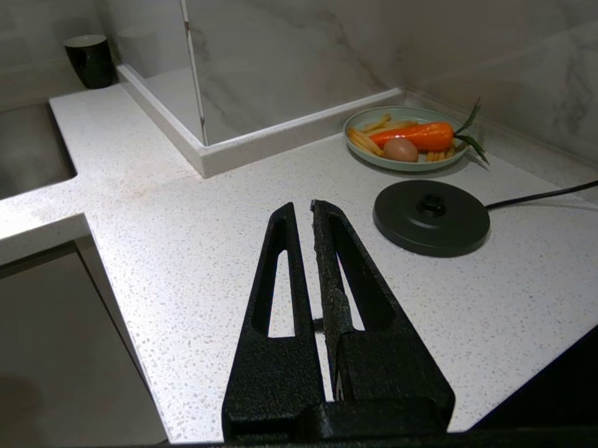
Query: Quick check: how far is the spot at pixel <556, 290> from the spot at pixel <200, 45> in centimeters?
Result: 48.4 centimetres
Query: Is it the case that the spot at pixel <65, 391> is closer to the camera than the spot at pixel <200, 45>?
Result: no
Query: between the spot at pixel <217, 253> and the spot at pixel <111, 186> which is further from camera
Result: the spot at pixel <111, 186>
Query: distance from the spot at pixel <187, 322> to the spot at pixel <508, 175> in centimeters?
Result: 47.6 centimetres
Query: Work out how far the spot at pixel <187, 322> is from the camera's viewpoint. I need it in centimeters.
Result: 38.3 centimetres
Query: Report the depth value at the spot at pixel <508, 175>. I need it in centimeters.
Result: 57.7 centimetres
Query: How far away does the spot at pixel <556, 290> sit from the point where this was shot in centimeters?
Result: 41.7 centimetres
